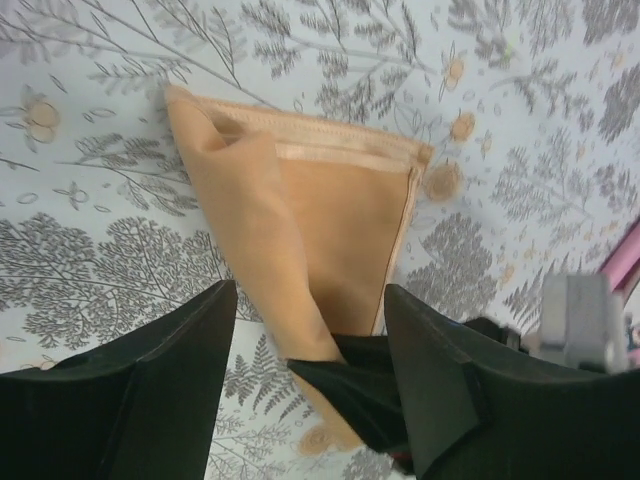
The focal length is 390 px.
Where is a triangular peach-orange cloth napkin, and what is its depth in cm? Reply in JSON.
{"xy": [305, 197], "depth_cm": 22.9}
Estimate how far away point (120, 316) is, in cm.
21.2
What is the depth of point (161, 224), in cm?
20.0
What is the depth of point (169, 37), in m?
0.17
